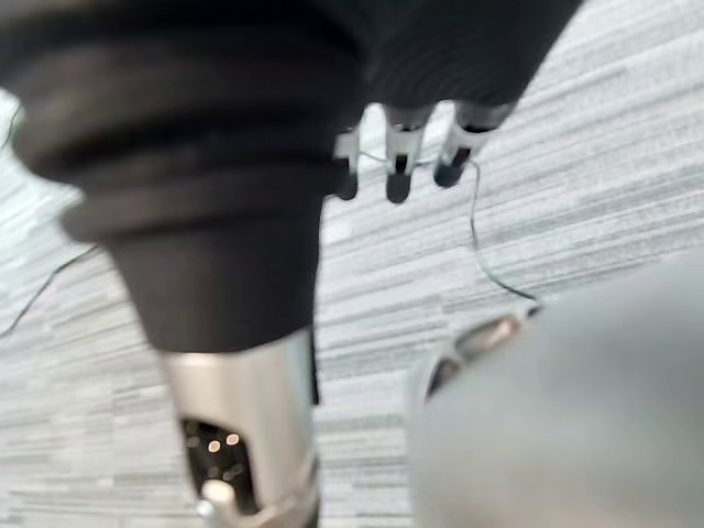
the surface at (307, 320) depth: 6.1 cm
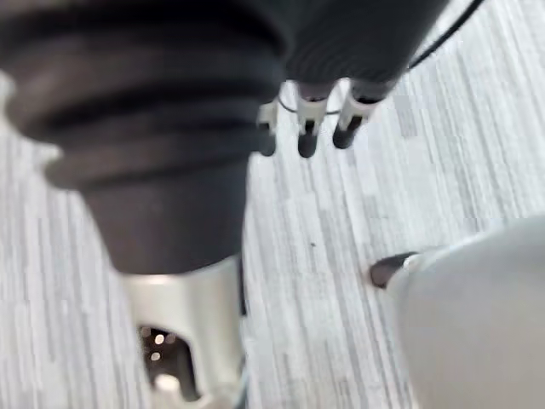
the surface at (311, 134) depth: 17.9 cm
